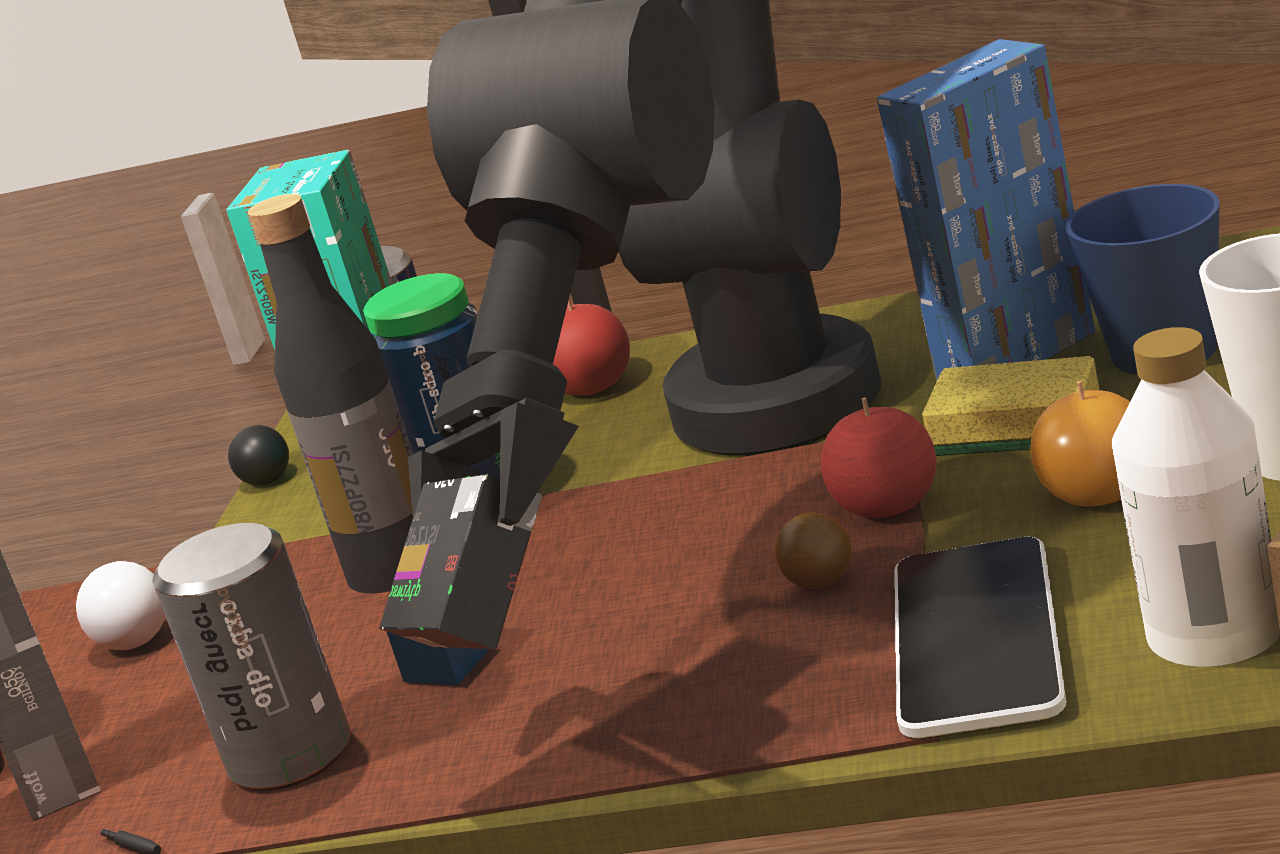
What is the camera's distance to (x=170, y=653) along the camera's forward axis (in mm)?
1282

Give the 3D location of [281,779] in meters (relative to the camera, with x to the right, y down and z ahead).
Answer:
(-0.179, 0.176, 1.110)

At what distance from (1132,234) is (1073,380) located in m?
0.128

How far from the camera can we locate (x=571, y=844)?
1.046 meters

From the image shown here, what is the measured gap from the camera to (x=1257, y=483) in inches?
39.12

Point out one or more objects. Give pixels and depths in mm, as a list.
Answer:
- sponge (999,402): 1249 mm
- box (987,208): 1296 mm

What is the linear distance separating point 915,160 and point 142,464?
301.5 cm

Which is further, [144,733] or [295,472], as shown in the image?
[295,472]

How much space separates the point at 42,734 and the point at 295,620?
0.154m

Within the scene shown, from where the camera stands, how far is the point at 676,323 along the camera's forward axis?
406.2cm

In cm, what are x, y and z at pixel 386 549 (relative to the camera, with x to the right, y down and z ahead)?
(-14.5, 7.0, 127.3)

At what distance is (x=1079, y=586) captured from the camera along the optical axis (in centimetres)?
110.8

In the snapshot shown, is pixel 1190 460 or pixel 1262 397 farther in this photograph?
pixel 1262 397

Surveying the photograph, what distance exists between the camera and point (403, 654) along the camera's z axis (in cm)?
117.4

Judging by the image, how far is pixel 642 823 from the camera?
1036mm

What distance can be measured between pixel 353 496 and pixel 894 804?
0.393 meters

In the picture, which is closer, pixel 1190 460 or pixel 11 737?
pixel 1190 460

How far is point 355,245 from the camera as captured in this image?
138.0 cm
